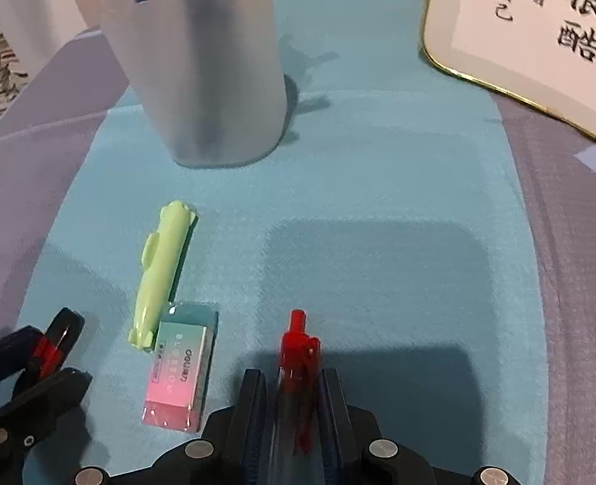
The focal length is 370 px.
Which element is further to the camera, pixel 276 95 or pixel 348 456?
pixel 276 95

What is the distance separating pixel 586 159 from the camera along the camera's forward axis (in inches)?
6.55

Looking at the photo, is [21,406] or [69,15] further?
[69,15]

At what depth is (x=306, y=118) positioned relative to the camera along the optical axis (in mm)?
193

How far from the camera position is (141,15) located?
0.339 feet

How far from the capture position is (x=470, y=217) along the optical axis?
15.3cm

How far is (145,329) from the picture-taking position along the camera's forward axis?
0.131 m

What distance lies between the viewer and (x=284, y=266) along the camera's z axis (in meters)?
0.149

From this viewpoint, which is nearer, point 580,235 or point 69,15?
point 580,235

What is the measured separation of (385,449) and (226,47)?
141mm

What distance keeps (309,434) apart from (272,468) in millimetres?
18

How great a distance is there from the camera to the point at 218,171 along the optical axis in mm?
180

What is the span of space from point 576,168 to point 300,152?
0.527ft

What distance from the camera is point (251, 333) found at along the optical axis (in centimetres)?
13.5

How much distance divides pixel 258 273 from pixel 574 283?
144mm

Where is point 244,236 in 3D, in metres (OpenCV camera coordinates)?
(-0.023, -0.003, 0.158)

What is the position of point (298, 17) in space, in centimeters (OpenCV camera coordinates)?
(0.1, -19.0, 26.5)

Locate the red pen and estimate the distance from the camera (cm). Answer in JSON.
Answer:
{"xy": [281, 449], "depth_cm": 10.9}
